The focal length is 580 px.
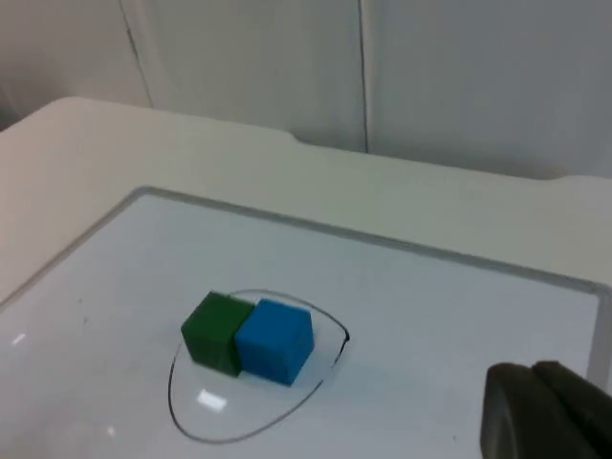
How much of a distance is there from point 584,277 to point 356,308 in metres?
0.232

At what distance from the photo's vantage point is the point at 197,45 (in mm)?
884

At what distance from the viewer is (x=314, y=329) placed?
562 millimetres

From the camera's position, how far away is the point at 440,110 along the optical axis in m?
0.772

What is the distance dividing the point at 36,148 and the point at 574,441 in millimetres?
981

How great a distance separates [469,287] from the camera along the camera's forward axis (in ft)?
1.931

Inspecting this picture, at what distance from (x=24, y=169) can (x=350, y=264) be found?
54.4 cm

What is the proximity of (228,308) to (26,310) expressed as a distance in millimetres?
250

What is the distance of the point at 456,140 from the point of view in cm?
78.9

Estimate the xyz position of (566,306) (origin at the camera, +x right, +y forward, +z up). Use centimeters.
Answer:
(24.8, 55.7, -5.7)

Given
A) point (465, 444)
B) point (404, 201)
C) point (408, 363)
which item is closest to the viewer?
point (465, 444)

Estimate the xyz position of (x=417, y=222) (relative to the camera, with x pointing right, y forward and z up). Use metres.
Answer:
(0.133, 0.689, 0.028)

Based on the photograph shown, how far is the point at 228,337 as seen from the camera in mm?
493

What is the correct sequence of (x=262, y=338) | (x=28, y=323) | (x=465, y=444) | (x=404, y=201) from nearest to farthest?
(x=465, y=444), (x=262, y=338), (x=28, y=323), (x=404, y=201)

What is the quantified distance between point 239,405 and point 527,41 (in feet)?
1.660

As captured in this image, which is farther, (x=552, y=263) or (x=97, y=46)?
(x=97, y=46)

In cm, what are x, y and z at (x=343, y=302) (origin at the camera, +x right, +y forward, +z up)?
(3.9, 58.7, -5.7)

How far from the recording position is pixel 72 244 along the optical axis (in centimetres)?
71.4

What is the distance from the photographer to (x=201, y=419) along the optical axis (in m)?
0.493

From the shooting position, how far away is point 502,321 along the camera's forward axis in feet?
1.801

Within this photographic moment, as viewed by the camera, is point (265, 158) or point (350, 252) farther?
point (265, 158)

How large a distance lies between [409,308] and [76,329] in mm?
335

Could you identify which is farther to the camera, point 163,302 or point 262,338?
point 163,302
